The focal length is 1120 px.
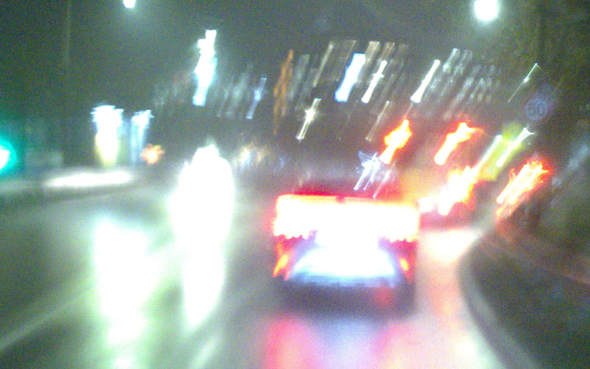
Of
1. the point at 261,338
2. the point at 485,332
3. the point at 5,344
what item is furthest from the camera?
the point at 485,332

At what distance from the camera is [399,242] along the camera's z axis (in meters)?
12.4

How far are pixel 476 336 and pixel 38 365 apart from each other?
444 cm

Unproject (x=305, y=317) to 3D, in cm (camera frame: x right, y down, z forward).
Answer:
(12, 144, 1231)

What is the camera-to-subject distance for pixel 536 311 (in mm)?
12054

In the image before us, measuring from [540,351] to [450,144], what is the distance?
1078 inches

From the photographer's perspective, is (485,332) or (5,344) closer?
(5,344)

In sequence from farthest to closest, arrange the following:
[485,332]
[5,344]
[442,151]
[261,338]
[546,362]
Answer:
1. [442,151]
2. [485,332]
3. [261,338]
4. [5,344]
5. [546,362]

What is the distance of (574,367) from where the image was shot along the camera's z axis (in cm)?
847

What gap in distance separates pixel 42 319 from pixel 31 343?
141cm

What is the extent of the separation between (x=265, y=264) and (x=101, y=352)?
135 inches

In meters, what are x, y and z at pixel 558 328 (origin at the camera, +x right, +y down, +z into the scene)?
(2.53, 1.37, 10.78)

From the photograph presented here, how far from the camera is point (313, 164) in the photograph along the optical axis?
41.2 feet

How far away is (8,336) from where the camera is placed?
33.2ft

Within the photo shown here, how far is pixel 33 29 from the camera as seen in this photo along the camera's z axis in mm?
38476

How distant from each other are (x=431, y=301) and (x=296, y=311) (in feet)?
4.91

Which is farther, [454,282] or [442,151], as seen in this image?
[442,151]

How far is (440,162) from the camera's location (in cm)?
3661

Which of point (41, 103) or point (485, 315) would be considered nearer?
point (485, 315)

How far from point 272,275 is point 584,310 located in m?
3.41

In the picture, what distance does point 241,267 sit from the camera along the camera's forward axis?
12.5 meters

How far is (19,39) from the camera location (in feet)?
126

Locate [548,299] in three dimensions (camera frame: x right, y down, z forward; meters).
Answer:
(2.91, 1.31, 12.93)
